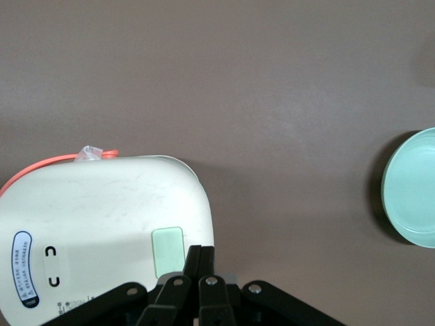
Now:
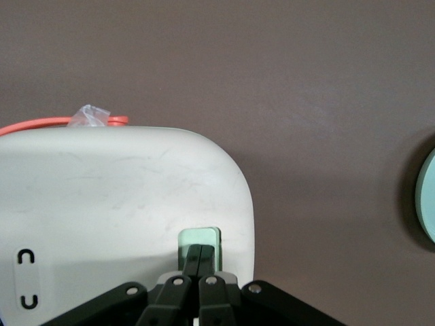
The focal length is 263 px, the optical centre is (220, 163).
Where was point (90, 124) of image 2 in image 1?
[89, 159]
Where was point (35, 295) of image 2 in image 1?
[57, 277]
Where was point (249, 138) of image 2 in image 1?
[228, 153]
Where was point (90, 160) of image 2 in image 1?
[88, 185]
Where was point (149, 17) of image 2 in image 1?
[138, 62]
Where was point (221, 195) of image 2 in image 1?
[180, 204]
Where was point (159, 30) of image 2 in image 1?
[146, 71]
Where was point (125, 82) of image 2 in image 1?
[122, 115]
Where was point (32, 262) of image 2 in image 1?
[54, 255]
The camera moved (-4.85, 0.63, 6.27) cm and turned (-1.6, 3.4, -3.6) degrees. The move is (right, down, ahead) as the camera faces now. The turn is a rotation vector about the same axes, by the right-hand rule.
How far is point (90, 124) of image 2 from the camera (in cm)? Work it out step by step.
Same point in image 1: (89, 159)
Lens distortion: small
Without the rotation = (89, 159) rotated by (1.6, -3.4, 3.6) degrees = (69, 142)
Parallax in x = 69 - 90 = -21 px
Pixels from centre = 69 - 220 = -151 px
Depth = (focal length * move right - pixels from centre * move ahead) / parallax = (263 * (-4.85) - (-151) * 6.27) / (-21) = (-1275.55 - (-946.77)) / (-21) = -328.78 / (-21) = 15.7 cm
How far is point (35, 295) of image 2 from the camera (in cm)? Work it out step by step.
Same point in image 1: (57, 277)
Lens distortion: small
Without the rotation = (57, 277) rotated by (1.6, -3.4, 3.6) degrees = (30, 262)
Parallax in y = 262 - 295 = -33 px
Pixels from centre = 262 - 163 = 99 px
Depth = (focal length * move down - pixels from centre * move ahead) / parallax = (263 * 0.63 - 99 * 6.27) / (-33) = (165.69 - 620.73) / (-33) = -455.04 / (-33) = 13.8 cm
